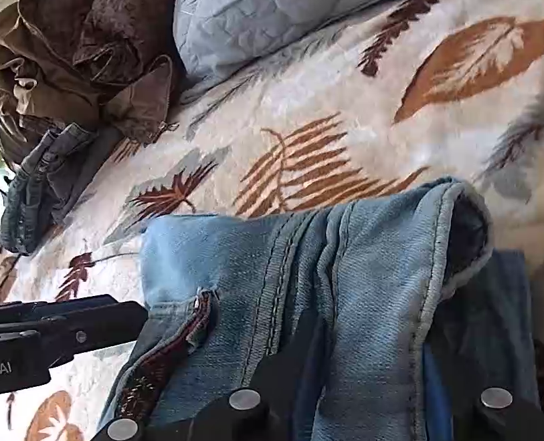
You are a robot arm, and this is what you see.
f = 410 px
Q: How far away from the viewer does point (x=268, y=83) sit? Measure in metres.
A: 0.446 m
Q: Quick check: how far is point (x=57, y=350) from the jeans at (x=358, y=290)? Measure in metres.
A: 0.120 m
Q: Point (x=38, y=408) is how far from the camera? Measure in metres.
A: 0.321 m
